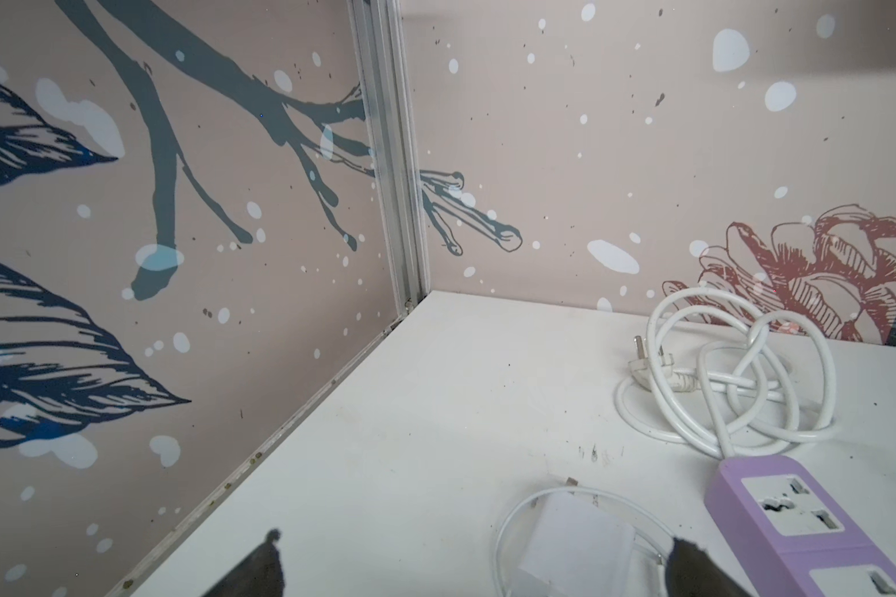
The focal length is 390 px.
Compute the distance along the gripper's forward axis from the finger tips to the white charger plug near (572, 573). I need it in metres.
~0.057 metres.
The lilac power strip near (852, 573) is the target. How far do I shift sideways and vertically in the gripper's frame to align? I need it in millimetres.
180 millimetres right and 86 millimetres down.
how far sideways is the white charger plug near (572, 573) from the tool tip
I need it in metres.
0.051 metres right.
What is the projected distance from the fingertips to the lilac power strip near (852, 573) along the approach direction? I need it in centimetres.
~5.1 centimetres.
